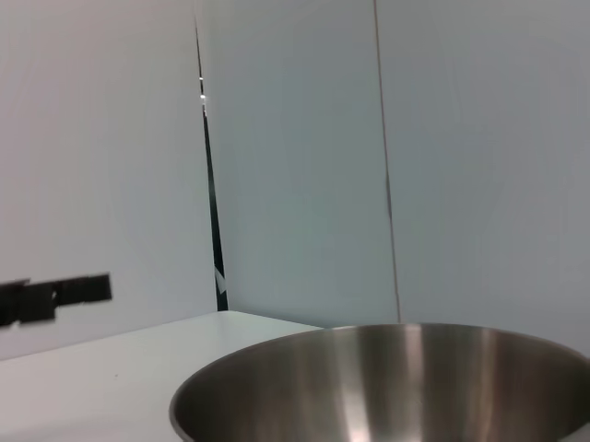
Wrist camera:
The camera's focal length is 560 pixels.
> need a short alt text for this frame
A shiny metal container sits on a white surface in front of pale wall panels.
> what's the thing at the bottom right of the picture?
It's a round, shiny metal bowl or pot, partly cut off by the frame.
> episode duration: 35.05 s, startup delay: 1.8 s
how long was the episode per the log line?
The episode lasted 35.05 s.
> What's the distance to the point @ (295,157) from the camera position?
0.807 metres.
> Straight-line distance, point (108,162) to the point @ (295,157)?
0.309 metres.
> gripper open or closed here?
Can't tell from this view.
